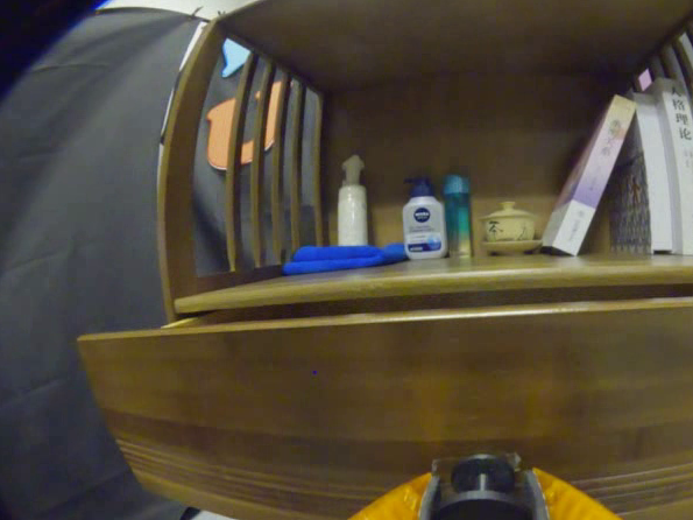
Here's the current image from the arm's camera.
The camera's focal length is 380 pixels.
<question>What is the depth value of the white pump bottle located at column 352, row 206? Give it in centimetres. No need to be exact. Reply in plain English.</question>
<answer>The depth of the white pump bottle located at column 352, row 206 is 57 centimetres.</answer>
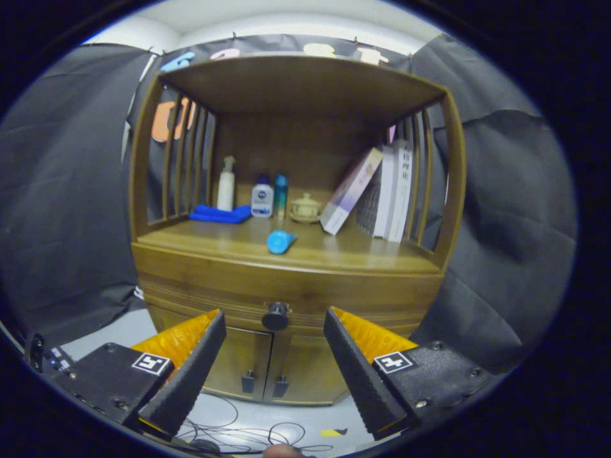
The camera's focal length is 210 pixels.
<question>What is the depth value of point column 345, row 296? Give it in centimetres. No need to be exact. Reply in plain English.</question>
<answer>The depth of point column 345, row 296 is 28 centimetres.</answer>
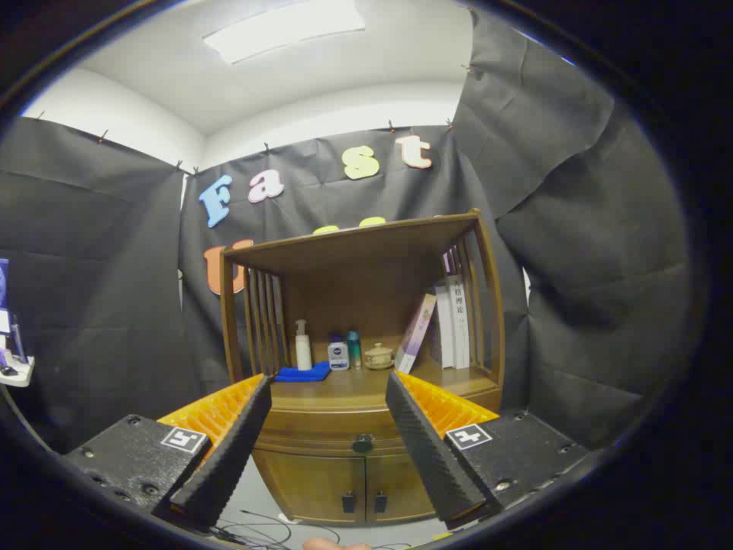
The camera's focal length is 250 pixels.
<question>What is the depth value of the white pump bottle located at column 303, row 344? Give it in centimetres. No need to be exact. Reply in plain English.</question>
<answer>The depth of the white pump bottle located at column 303, row 344 is 71 centimetres.</answer>
